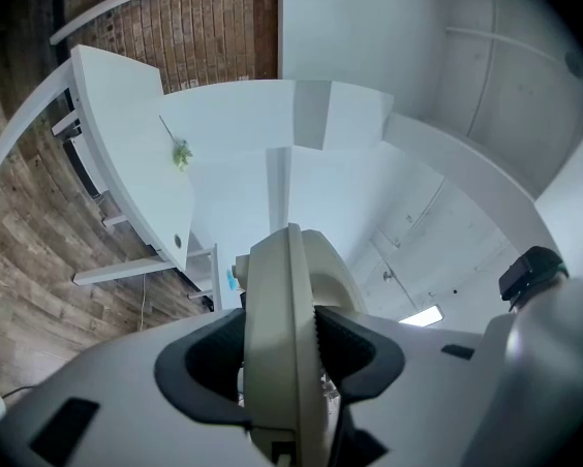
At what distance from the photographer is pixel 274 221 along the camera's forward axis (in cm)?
160.4

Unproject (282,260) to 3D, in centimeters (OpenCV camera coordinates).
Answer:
(-0.6, 1.8, 10.3)

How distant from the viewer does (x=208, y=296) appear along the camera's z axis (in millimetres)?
2152

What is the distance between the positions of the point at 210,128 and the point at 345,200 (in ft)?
4.390

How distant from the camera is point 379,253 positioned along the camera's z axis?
2351 millimetres

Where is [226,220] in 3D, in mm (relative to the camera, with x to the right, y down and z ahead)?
(-600, -121, 1372)

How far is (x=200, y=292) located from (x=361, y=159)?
7.818ft

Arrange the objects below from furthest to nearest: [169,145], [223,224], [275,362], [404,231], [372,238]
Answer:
[372,238] → [404,231] → [223,224] → [169,145] → [275,362]

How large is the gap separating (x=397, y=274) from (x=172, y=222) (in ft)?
9.061

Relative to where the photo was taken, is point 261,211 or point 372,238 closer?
point 261,211

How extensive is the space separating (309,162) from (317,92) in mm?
489

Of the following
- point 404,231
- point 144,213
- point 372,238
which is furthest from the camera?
point 372,238

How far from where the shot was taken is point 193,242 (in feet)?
4.593

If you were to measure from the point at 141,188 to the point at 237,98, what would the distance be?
65.4cm

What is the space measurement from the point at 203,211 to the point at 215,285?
63.6 centimetres

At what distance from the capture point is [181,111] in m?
0.547

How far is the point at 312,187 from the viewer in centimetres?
127.5

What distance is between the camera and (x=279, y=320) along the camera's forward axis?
0.265ft

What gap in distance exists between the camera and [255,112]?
704mm

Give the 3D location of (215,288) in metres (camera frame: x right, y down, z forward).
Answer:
(-0.575, 0.427, 1.072)

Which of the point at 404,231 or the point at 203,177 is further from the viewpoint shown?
the point at 404,231

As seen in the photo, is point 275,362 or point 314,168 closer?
point 275,362

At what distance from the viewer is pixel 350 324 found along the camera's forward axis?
0.212 feet
